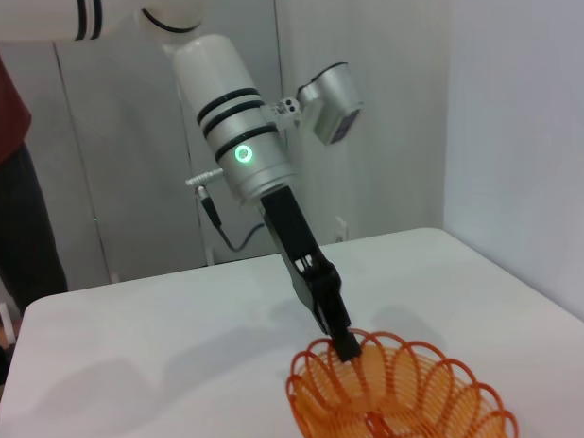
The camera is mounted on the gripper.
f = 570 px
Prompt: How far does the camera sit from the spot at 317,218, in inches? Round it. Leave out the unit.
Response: 80

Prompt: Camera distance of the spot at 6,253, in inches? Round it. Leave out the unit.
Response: 52

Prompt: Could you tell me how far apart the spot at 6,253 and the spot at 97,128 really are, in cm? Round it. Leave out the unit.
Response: 76

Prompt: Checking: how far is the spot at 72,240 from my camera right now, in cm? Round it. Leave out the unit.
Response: 211

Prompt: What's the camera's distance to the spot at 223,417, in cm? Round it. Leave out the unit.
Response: 52

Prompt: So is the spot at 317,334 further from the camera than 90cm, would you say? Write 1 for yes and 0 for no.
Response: 0

